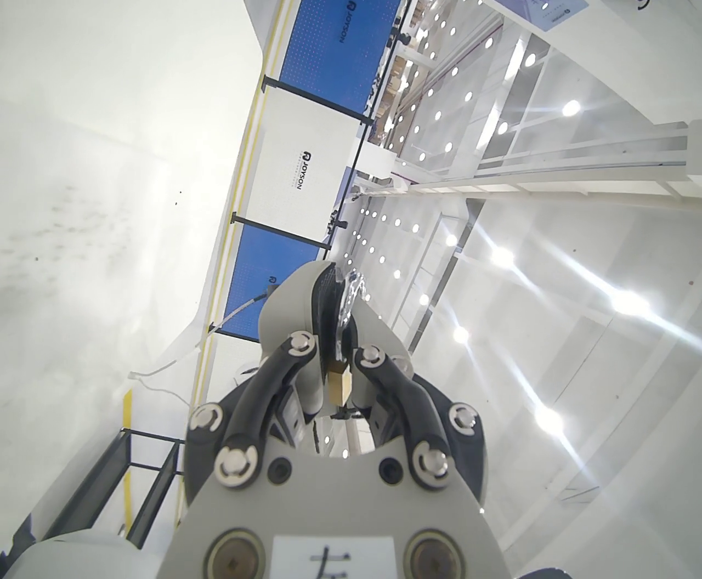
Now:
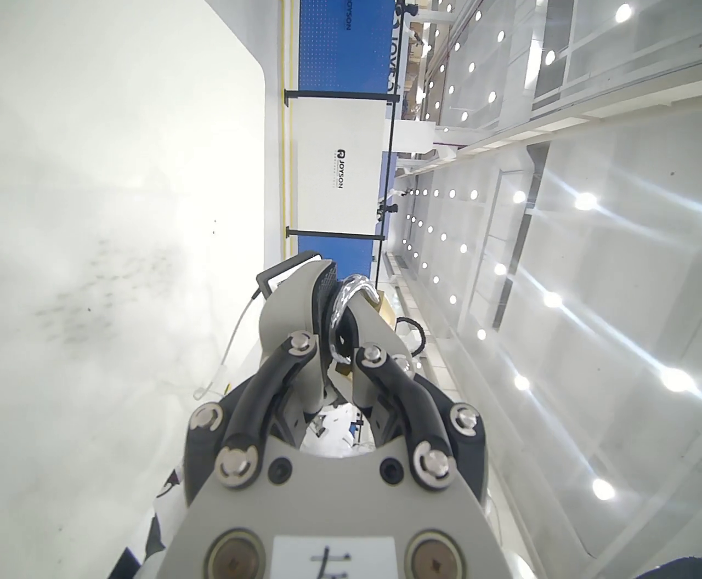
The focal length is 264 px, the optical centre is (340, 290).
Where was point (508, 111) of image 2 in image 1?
[459, 163]
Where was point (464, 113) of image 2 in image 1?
[423, 154]
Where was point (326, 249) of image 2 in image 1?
[271, 245]
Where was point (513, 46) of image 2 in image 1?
[476, 108]
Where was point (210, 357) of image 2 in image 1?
[140, 335]
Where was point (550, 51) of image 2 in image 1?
[504, 123]
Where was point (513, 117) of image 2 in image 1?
[461, 170]
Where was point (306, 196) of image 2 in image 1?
[261, 187]
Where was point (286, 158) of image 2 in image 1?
[249, 143]
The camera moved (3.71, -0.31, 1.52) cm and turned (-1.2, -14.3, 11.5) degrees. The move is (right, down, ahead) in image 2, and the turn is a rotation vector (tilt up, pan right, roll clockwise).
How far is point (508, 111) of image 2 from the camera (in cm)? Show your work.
Match in image 1: (459, 163)
Lens distortion: too large to triangulate
Estimated depth ~ 665.6 cm
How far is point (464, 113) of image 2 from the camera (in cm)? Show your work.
Match in image 1: (423, 154)
Lens distortion: small
Corrected for the turn = (423, 154) rotated by (1.2, 14.3, -11.5) degrees = (470, 109)
Shift in x = 470 - 464 = 6 px, too small to triangulate
Estimated depth ~ 786.7 cm
